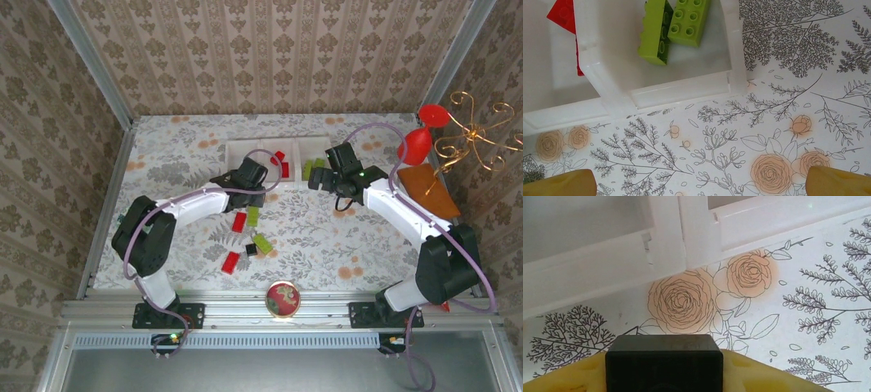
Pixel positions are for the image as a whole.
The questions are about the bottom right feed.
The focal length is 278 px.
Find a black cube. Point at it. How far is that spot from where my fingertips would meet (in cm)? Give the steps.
Where the fingertips would meet: at (665, 365), depth ~ 9.4 cm
Black cube: at (664, 381), depth ~ 7.3 cm
Forward = object depth - fingertip depth = 7.3 - 9.4 = -2.1 cm
Right of the fingertips ~ -0.1 cm
Down from the fingertips ~ -0.3 cm
Straight-line distance = sqrt(forward**2 + right**2 + down**2) = sqrt((-2.1)**2 + (-0.1)**2 + (-0.3)**2) = 2.1 cm
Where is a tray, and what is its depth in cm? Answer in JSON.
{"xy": [559, 276], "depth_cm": 11.6}
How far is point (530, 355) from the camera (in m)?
0.151
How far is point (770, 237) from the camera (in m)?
0.129
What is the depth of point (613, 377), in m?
0.073
